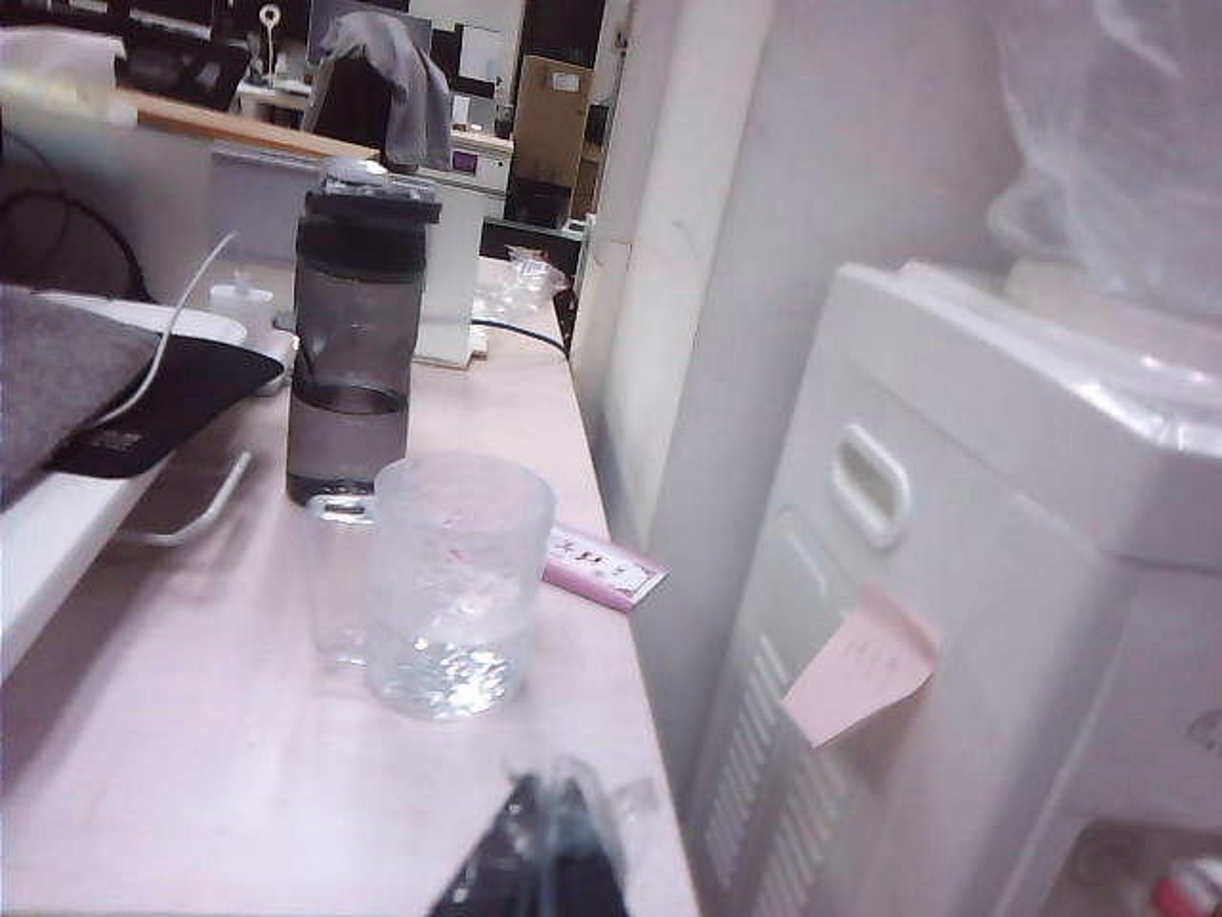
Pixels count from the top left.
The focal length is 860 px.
Suppose the picture is shown in a mirror. Does the pink note then appear on the left?
a) yes
b) no
Answer: a
A robot computes the horizontal offset from the pink note to the dark tumbler in image pixels, with x increasing rightward. Is that offset negative or positive?
a) negative
b) positive
Answer: a
Of the two sideways gaps around the dark tumbler, is the gap to the left border the larger one?
a) yes
b) no
Answer: b
If you spun the picture half a turn, which of the plastic mug or the dark tumbler would sit higher in the frame?
a) the dark tumbler
b) the plastic mug
Answer: b
